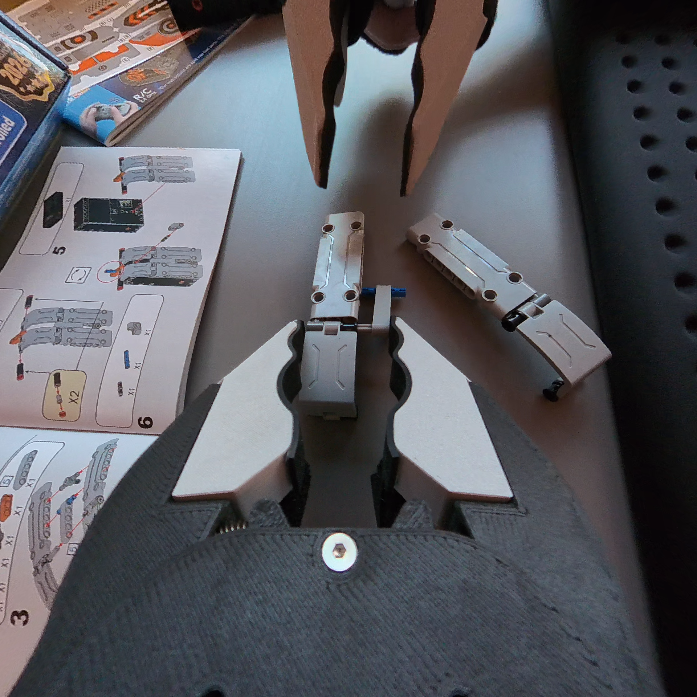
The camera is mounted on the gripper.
> Estimate the camera's range to pixel (169,109). Reply in plain English.
It's about 0.210 m away.
> what depth is pixel (235,126) at
Reply in plain English.
I'd say 0.203 m.
> Which is nearer in depth, pixel (299,606) or pixel (624,322)? Reply in plain English.
Pretty sure it's pixel (299,606).
> Tell me: pixel (497,420) or pixel (409,309), which is nearer the camera? Reply in plain English.
The closer one is pixel (497,420).
> From this vantage point, how far off is pixel (536,378)? Reply in plain English.
0.147 m from the camera.
> What's the 3D distance pixel (624,322) to pixel (497,420)? Reply in plain English.
Somewhere around 0.117 m.
